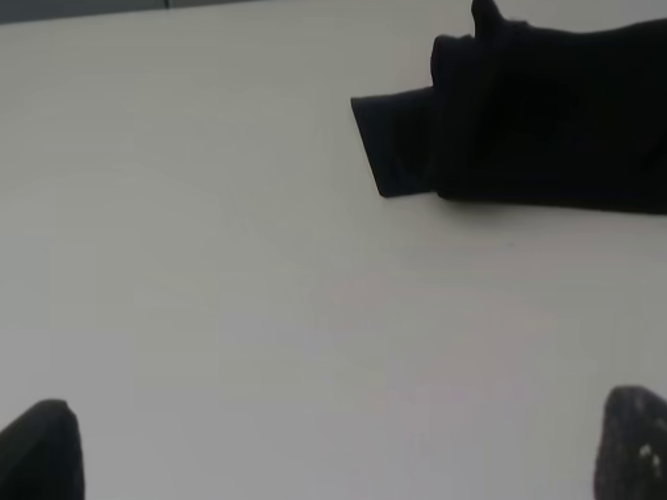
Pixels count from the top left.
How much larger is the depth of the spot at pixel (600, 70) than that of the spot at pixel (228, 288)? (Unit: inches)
3.2
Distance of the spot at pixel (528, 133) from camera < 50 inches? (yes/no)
yes
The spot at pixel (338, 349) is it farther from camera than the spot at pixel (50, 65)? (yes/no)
no
